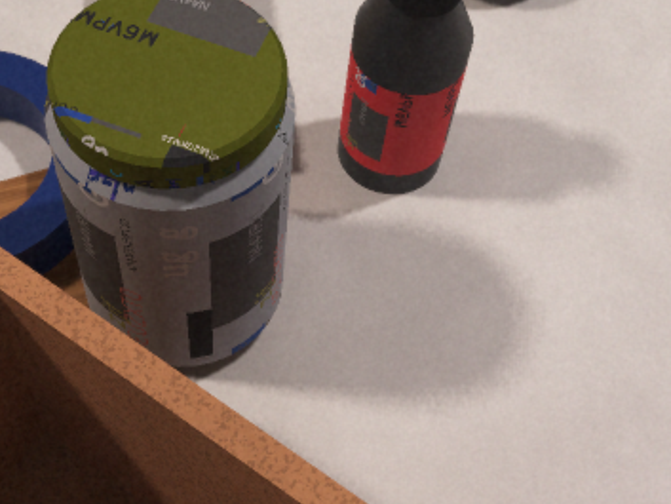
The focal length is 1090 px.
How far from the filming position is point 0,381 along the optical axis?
353 mm

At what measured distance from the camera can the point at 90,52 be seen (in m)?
0.331

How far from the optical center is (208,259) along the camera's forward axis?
357mm

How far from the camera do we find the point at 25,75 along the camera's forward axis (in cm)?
46.7

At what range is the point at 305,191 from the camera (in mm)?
480

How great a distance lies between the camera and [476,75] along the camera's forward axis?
522 millimetres

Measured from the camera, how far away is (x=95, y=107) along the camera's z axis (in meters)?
0.320

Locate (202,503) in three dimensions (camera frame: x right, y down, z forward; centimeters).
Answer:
(-4.2, 7.9, 34.6)

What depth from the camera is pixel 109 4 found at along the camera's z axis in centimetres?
34.1

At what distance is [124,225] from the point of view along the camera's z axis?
1.109ft
